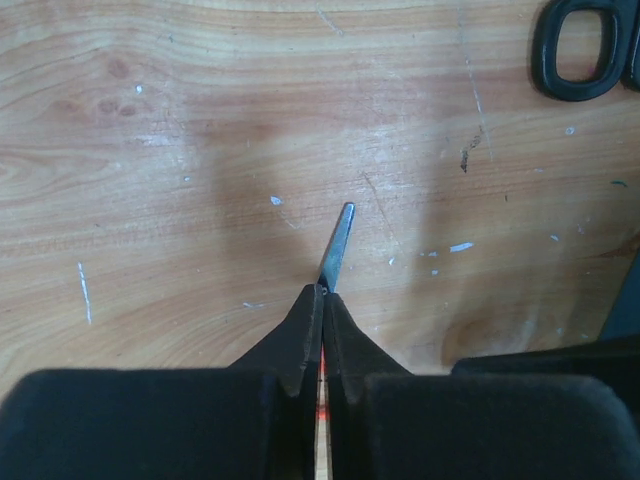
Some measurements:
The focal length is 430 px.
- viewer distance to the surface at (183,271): 15 centimetres
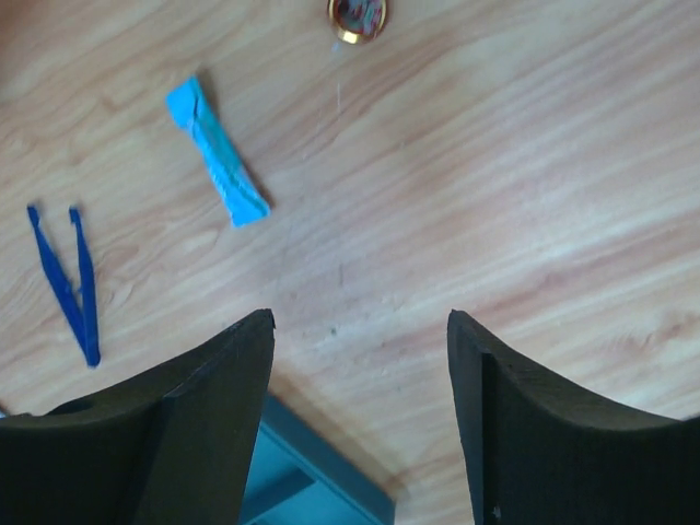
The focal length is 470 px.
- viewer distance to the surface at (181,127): 23 centimetres
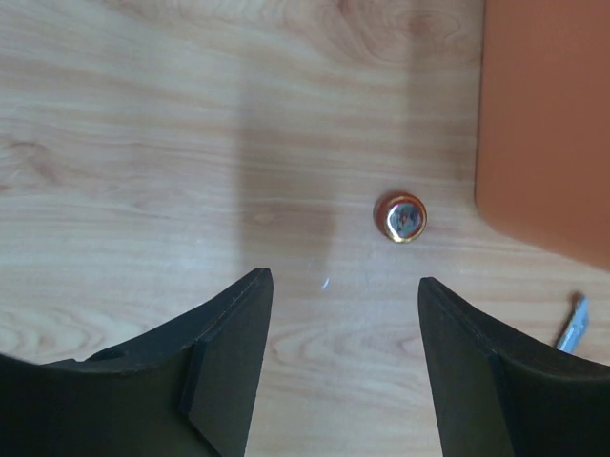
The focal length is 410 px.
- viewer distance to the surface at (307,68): 20 centimetres
